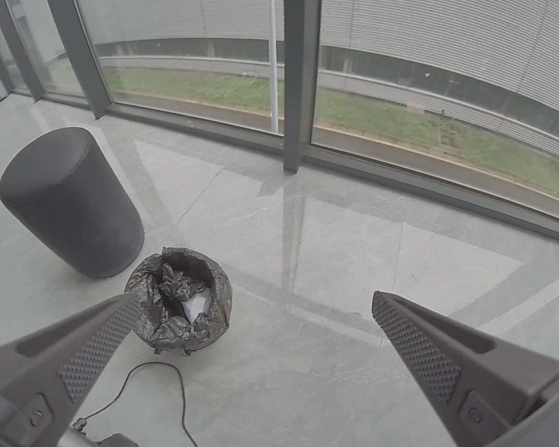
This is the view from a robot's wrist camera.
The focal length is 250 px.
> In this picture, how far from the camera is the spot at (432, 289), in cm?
roughly 74.6 cm
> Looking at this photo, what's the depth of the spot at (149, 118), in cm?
roughly 126.2 cm
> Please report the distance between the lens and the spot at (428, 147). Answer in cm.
roughly 87.2 cm
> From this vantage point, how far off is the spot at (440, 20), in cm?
roughly 50.5 cm
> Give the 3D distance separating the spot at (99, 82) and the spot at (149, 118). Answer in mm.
roughly 549 mm
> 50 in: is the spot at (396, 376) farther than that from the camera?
nope
